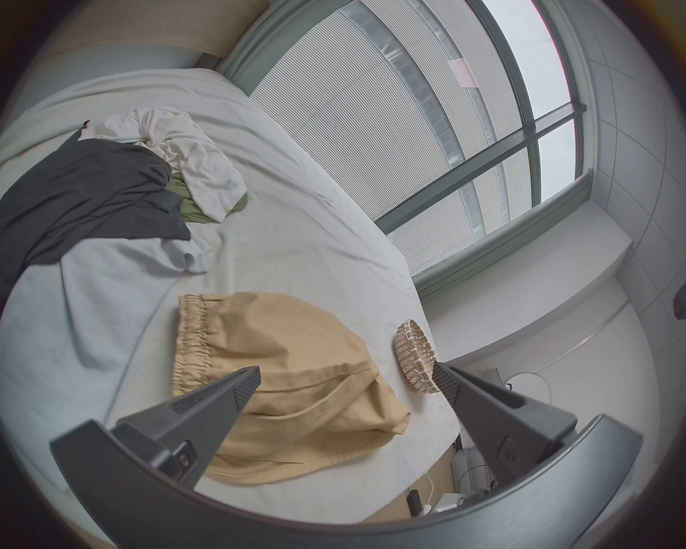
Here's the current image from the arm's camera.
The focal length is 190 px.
> Which sits closer to the camera, point <314, 168> or point <436, 274>, in this frame?
point <314, 168>
> Along the viewing direction, how far away is point <497, 322> (centimetres)? Leave out the unit.
149
> How far into the scene is point <211, 156>, counting from the camera (centimetres)? Leave out the unit.
28
